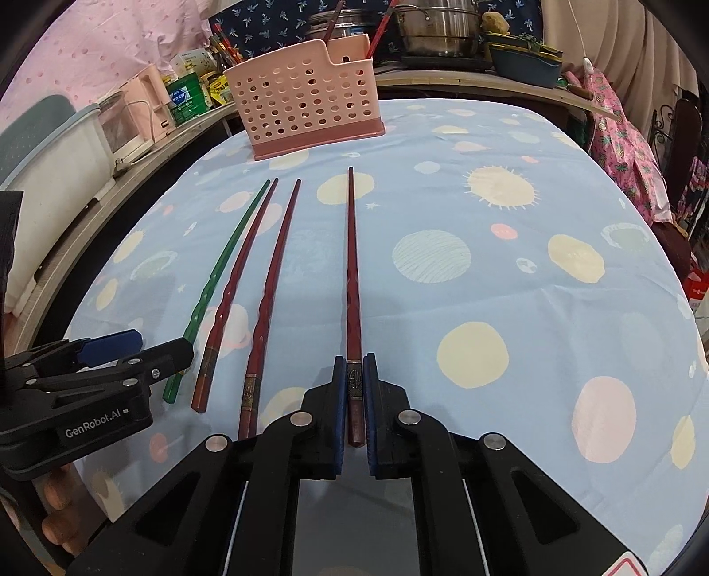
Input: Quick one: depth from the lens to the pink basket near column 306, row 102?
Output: approximately 269 millimeters
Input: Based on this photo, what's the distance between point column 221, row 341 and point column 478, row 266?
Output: approximately 163 millimeters
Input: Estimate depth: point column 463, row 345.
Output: approximately 125 millimeters
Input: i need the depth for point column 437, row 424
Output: approximately 70 millimeters
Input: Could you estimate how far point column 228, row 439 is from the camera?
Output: approximately 63 millimeters
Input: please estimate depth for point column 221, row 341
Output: approximately 154 millimeters
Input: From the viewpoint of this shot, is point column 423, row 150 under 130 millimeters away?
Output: no
